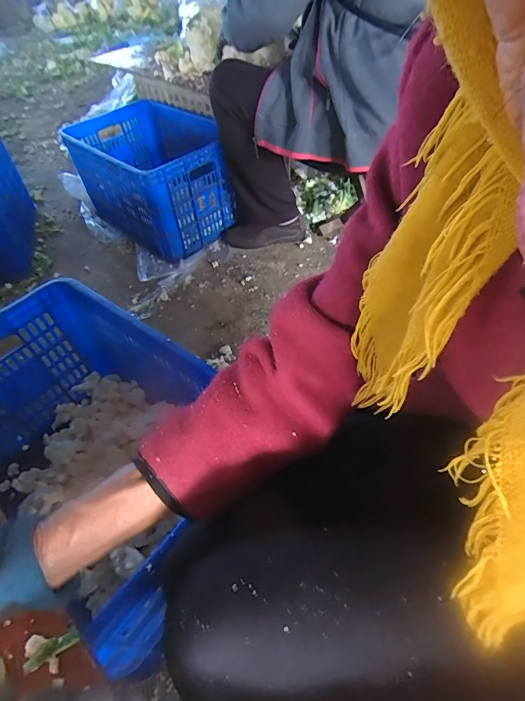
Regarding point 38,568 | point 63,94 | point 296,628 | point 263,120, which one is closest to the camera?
point 296,628

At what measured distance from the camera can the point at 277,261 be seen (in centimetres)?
114.7

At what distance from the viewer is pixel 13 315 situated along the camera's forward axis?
65.0 cm

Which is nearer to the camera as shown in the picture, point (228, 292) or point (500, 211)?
point (500, 211)

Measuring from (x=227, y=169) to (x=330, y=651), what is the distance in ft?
3.66

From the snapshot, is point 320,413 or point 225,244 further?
point 225,244

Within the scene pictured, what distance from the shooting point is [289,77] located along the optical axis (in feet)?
2.68

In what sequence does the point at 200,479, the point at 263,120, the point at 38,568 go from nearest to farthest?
1. the point at 38,568
2. the point at 200,479
3. the point at 263,120

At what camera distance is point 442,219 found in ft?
0.60

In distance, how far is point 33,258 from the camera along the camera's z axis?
117.8 centimetres

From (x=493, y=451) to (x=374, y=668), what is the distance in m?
0.14

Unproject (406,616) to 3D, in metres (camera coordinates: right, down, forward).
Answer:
(0.078, 0.143, 0.206)

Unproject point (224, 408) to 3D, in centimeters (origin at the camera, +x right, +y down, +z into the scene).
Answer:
(-3.0, 4.5, 30.0)

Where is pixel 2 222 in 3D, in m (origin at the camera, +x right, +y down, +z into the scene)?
(-0.726, -0.356, 1.068)

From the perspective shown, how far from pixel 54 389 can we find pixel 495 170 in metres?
0.82

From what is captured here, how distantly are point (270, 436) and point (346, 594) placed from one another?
120mm

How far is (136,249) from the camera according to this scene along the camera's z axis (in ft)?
4.03

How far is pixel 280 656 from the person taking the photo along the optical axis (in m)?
0.20

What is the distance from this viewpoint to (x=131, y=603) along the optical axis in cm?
37.3

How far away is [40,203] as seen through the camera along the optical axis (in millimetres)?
1386

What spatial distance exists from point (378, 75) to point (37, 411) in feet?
3.05

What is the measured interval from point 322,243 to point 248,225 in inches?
9.12

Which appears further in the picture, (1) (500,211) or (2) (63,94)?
(2) (63,94)
